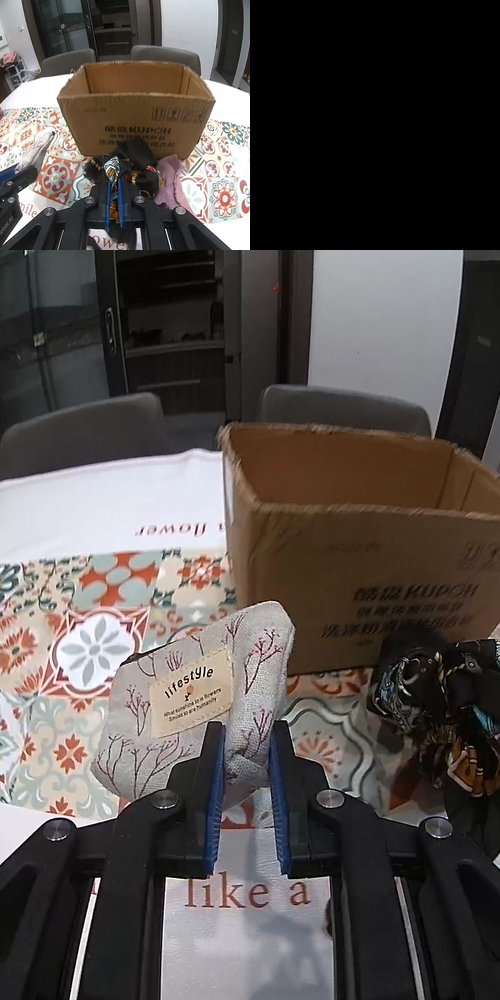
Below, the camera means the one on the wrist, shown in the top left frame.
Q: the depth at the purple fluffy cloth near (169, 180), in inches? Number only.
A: 8.2
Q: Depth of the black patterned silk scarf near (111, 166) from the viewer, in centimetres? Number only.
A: 10.9
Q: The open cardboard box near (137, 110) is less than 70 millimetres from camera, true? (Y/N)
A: N
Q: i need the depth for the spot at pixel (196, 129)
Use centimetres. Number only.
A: 19.3
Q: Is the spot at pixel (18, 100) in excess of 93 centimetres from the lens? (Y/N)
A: N
